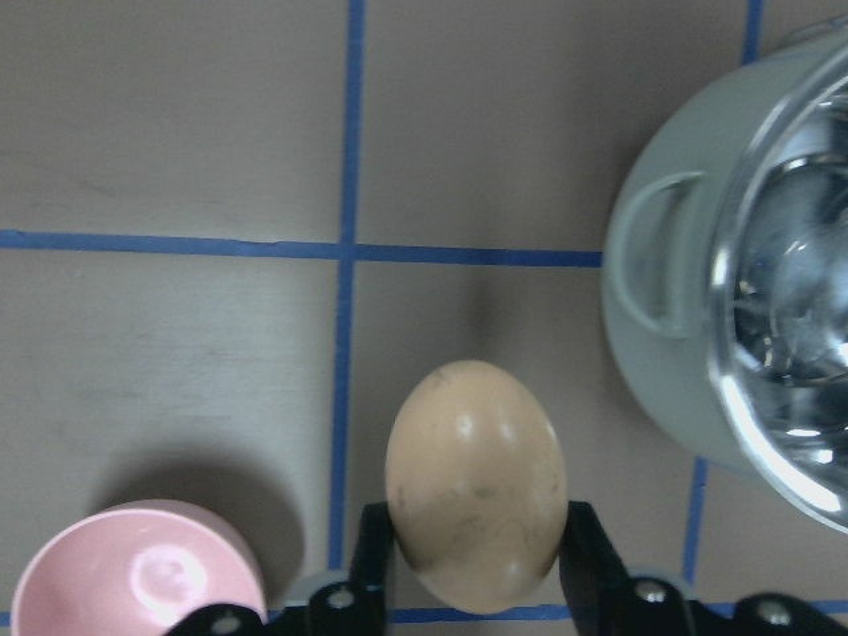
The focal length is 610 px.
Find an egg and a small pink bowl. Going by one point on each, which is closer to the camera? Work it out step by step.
Egg: at (475, 467), depth: about 13.8 cm
Small pink bowl: at (139, 563), depth: about 37.7 cm
Depths: 13.8 < 37.7
Closer to the camera: egg
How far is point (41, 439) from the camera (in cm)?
37.2
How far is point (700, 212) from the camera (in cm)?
26.3
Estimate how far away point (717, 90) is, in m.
0.31
